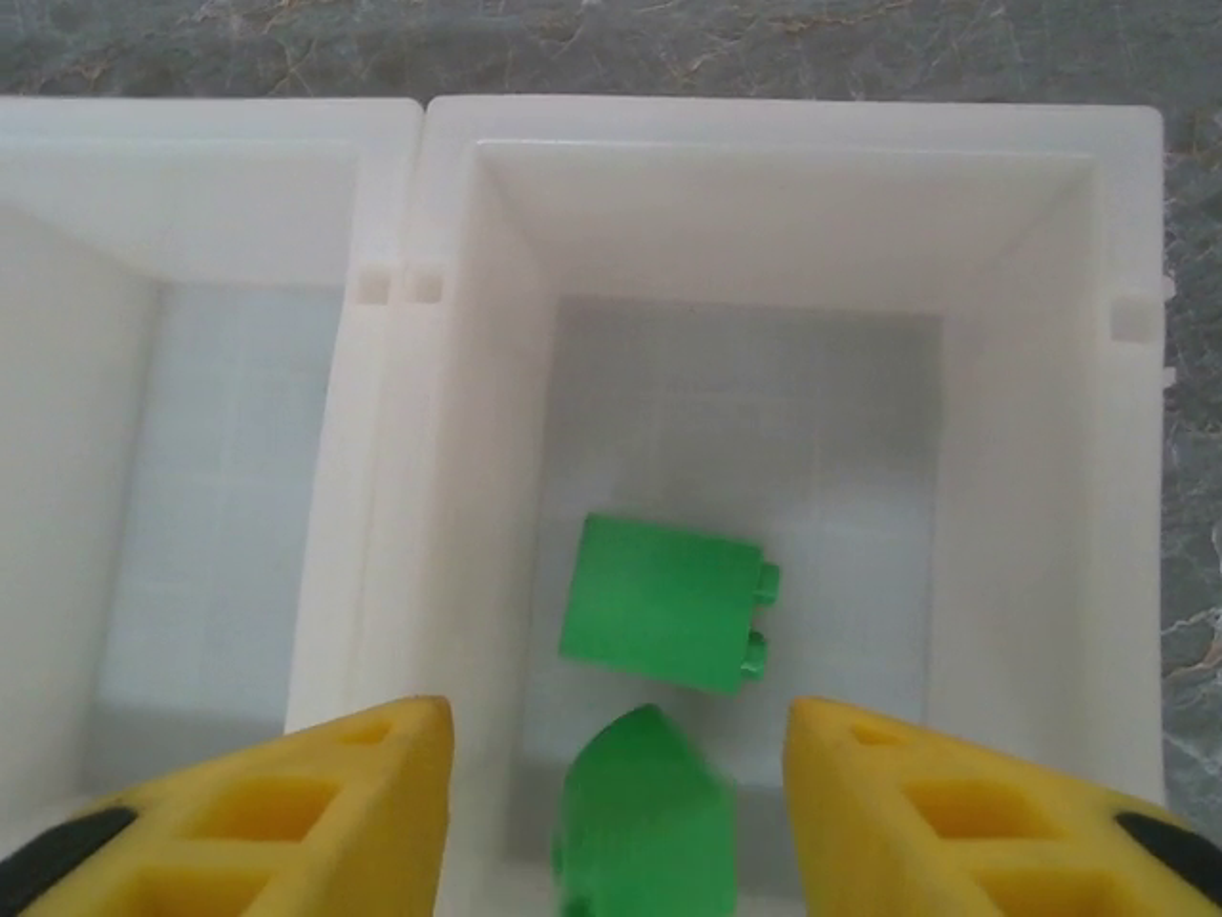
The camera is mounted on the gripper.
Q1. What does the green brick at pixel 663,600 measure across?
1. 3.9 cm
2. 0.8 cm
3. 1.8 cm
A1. 1

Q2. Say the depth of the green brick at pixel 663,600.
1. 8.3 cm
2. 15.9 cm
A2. 2

